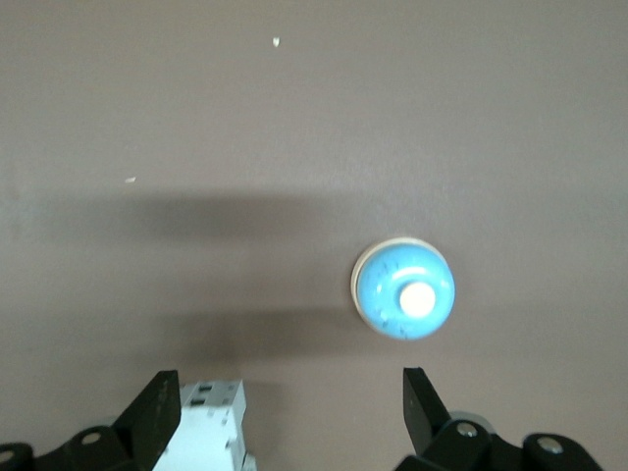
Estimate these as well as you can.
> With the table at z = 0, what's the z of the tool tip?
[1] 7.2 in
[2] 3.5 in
[2] 3.5 in
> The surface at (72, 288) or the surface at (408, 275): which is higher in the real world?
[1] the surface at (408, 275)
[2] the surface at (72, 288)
[1] the surface at (408, 275)
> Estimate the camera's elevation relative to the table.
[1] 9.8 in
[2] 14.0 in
[1] 9.8 in
